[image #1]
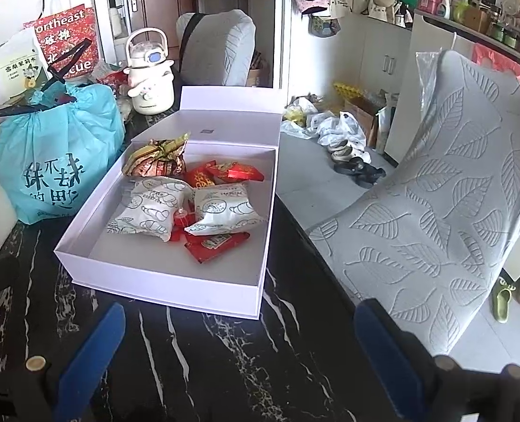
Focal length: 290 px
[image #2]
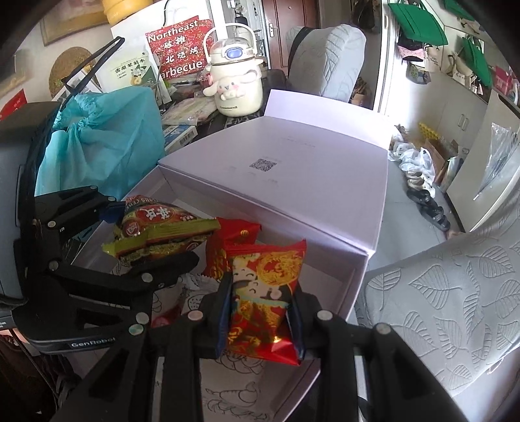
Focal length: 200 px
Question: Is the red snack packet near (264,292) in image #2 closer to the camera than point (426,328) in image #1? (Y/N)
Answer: Y.

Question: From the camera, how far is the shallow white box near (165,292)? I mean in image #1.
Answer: About 10.5 inches.

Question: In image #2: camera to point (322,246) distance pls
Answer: About 5.4 inches.

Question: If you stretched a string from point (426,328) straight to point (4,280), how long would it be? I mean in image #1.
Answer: About 27.6 inches.

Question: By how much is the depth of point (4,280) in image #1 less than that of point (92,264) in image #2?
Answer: 1.9 inches.

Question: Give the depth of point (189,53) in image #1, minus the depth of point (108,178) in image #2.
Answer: 25.1 inches.

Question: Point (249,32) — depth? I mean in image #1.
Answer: About 21.0 inches.

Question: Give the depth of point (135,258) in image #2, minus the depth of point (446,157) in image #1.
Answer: -21.6 inches.

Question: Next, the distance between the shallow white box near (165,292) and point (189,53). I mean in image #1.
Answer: About 30.9 inches.

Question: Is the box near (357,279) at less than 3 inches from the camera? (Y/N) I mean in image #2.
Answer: N.

